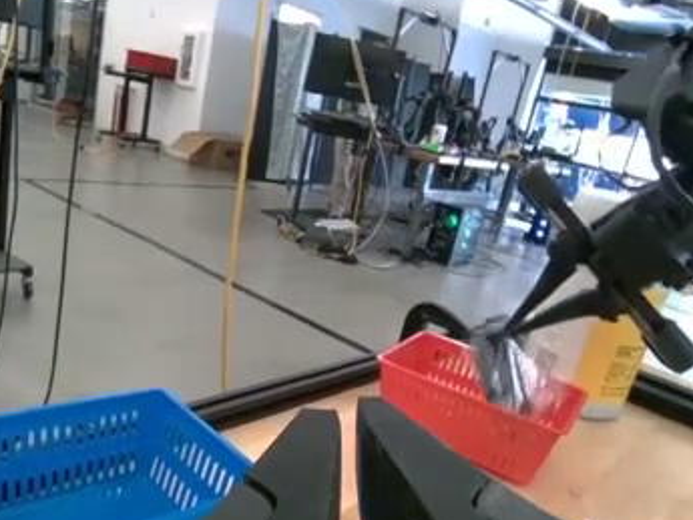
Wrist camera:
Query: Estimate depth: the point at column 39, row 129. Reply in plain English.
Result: The z-distance from the camera to the point at column 39, row 129 is 527.3 cm.
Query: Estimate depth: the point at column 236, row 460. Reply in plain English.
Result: The z-distance from the camera to the point at column 236, row 460 is 33.7 cm.
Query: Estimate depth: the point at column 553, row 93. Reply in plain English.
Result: The z-distance from the camera to the point at column 553, row 93 is 491.0 cm.
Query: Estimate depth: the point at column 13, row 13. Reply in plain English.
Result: The z-distance from the camera to the point at column 13, row 13 is 246.9 cm.
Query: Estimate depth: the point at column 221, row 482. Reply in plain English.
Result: The z-distance from the camera to the point at column 221, row 482 is 34.2 cm.
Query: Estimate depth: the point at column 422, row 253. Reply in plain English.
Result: The z-distance from the camera to the point at column 422, row 253 is 482.6 cm.
